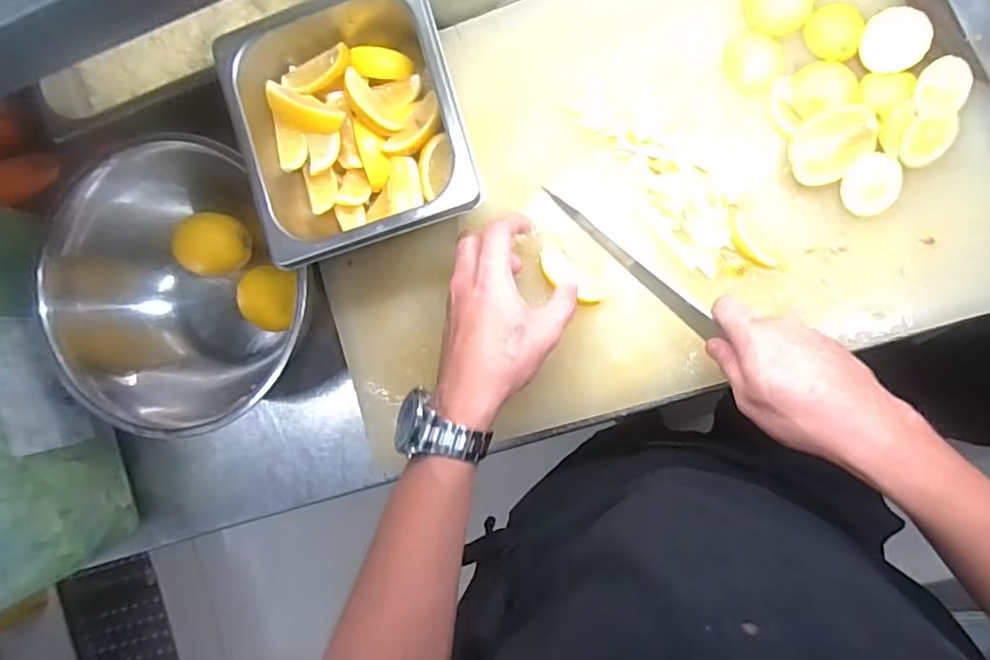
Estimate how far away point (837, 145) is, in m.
0.425
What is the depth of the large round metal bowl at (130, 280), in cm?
50.6
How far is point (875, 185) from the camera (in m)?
0.431
